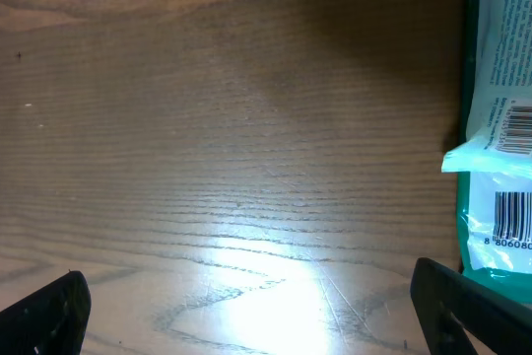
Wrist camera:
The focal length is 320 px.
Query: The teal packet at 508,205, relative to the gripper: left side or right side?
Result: Right
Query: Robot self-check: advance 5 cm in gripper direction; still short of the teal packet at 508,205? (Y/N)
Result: Y
